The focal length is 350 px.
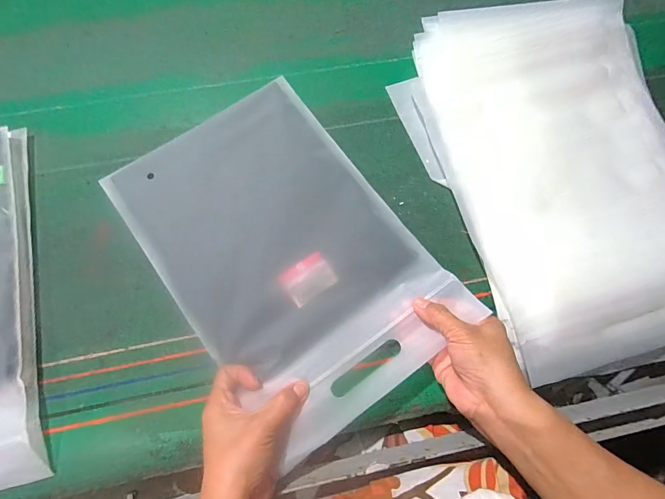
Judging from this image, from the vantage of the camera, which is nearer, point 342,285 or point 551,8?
point 342,285

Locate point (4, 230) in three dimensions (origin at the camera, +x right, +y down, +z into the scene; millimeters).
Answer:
(-343, -20, 366)

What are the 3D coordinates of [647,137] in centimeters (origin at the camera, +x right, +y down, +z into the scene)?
(37.3, -13.2, 41.4)

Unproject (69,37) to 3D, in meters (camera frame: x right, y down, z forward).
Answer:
(-0.342, -0.275, 0.454)

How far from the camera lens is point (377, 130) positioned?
1.412 feet

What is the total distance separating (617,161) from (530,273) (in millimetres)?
183

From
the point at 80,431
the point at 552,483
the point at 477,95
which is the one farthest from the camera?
the point at 477,95

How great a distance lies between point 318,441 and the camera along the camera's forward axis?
311 millimetres

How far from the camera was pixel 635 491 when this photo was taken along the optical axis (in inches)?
9.41

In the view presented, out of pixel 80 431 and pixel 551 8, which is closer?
pixel 80 431

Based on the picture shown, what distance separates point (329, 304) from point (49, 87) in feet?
1.47

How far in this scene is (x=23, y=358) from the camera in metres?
0.34

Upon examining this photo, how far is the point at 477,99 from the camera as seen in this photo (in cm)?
42.5

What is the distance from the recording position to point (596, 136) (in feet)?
1.37

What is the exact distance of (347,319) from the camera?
35.5 cm

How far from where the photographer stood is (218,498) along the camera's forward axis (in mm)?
264

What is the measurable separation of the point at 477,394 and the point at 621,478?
102 millimetres

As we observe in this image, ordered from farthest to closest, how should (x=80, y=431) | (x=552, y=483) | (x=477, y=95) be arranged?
(x=477, y=95) → (x=80, y=431) → (x=552, y=483)

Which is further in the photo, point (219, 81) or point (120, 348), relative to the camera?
point (219, 81)

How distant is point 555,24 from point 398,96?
22.4 centimetres

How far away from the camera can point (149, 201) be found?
0.38m

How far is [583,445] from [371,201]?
0.27 m

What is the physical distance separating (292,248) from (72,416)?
0.871 ft
